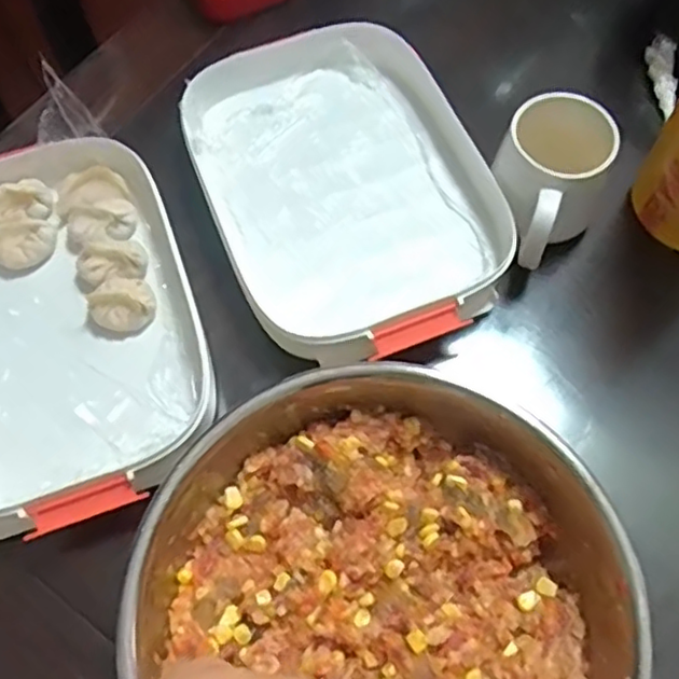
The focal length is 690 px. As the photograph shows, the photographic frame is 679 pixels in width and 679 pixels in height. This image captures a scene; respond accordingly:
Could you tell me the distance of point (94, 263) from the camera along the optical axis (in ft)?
1.784

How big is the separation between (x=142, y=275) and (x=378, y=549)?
28.5 cm

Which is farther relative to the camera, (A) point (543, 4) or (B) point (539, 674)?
(A) point (543, 4)

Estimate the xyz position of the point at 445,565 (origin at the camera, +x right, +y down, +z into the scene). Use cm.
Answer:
(6.8, 14.4, 44.3)

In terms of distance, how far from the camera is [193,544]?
436mm

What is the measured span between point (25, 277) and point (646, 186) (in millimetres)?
515

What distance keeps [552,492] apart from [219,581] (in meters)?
0.209

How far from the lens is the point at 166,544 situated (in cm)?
40.0

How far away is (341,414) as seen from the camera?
17.84 inches

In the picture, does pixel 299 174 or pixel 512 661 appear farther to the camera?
pixel 299 174

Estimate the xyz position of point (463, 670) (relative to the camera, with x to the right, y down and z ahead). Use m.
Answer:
(0.069, 0.184, 0.386)

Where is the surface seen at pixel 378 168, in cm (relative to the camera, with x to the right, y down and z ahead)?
(3.4, -14.8, 60.3)

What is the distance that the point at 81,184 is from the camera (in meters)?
0.581

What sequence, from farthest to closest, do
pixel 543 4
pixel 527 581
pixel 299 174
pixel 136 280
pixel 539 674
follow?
pixel 543 4 > pixel 299 174 > pixel 136 280 > pixel 527 581 > pixel 539 674

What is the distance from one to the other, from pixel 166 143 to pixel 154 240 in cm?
13.2

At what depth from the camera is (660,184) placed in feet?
1.815

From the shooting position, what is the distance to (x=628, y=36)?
2.566ft

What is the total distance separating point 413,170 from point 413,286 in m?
0.115

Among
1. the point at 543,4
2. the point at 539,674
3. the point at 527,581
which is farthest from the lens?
the point at 543,4

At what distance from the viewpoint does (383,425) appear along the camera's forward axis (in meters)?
0.452

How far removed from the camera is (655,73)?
646 millimetres

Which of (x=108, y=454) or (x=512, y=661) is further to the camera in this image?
(x=108, y=454)

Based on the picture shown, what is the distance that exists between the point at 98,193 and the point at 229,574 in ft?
1.076
